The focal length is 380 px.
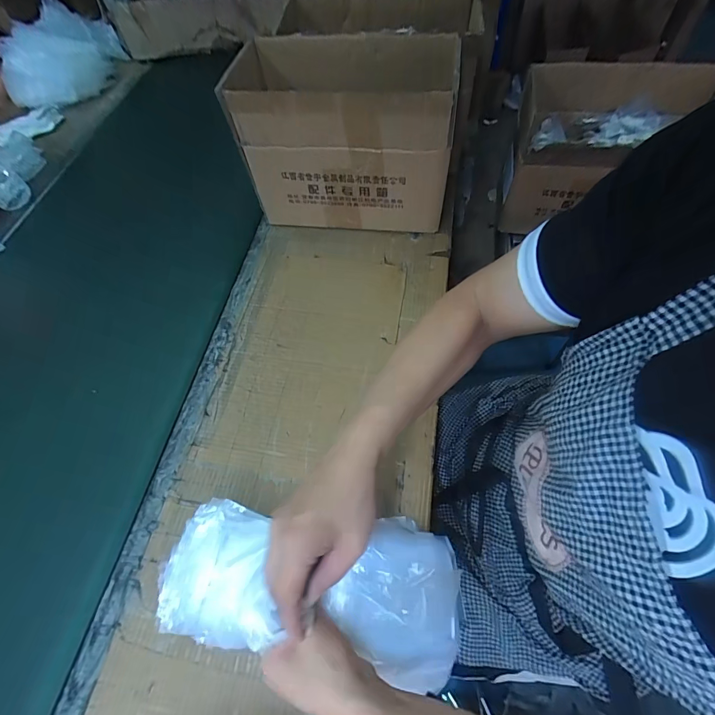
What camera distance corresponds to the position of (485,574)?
0.46 meters

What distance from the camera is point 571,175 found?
612 mm

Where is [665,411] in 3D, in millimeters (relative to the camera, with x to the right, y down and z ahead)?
(165, 29, 203)

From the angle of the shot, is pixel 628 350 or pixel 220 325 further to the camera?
pixel 220 325

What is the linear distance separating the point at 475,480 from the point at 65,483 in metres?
0.63

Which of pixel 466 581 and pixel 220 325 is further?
pixel 220 325

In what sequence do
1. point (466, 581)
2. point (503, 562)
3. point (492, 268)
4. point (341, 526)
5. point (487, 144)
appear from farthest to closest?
point (487, 144), point (466, 581), point (503, 562), point (492, 268), point (341, 526)

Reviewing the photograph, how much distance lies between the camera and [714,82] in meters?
0.58

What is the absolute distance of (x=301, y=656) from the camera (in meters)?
0.29

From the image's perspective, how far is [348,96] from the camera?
0.51m

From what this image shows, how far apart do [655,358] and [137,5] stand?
152.0 cm

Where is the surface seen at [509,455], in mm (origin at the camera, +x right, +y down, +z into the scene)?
(177, 113, 437)

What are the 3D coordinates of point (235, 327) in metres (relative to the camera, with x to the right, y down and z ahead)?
(-0.195, -0.048, 0.601)

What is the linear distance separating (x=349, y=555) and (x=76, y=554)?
519mm

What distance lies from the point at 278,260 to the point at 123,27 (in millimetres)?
1026

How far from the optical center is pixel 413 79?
57.8 centimetres

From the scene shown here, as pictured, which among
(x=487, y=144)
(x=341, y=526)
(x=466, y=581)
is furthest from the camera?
(x=487, y=144)

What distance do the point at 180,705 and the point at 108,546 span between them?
1.009ft

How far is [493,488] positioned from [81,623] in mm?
585

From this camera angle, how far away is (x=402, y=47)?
0.52 m

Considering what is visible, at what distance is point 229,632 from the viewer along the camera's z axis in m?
0.33

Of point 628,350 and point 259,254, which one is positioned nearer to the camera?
point 628,350

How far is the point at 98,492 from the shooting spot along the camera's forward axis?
2.039 feet
